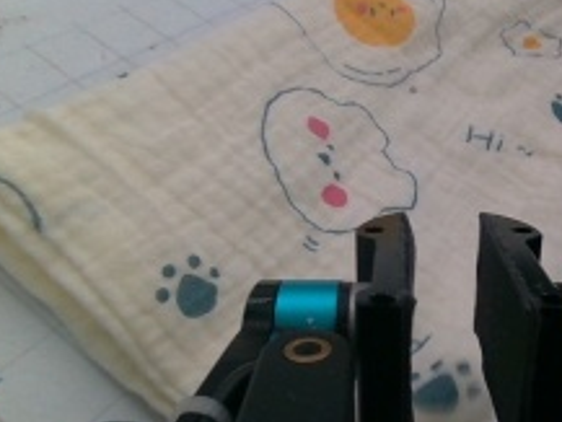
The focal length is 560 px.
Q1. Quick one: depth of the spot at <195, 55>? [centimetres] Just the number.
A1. 19.0

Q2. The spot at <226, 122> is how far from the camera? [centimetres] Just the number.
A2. 18.0

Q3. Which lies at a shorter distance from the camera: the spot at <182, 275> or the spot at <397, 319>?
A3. spot at <397, 319>

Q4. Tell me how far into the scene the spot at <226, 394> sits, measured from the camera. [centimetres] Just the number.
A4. 7.2

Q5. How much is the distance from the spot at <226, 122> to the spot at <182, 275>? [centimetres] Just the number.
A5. 5.6

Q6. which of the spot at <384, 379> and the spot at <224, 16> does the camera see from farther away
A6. spot at <224, 16>

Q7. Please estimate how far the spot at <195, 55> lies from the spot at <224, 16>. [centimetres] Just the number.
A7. 5.6

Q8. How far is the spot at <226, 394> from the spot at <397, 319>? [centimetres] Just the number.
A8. 2.4

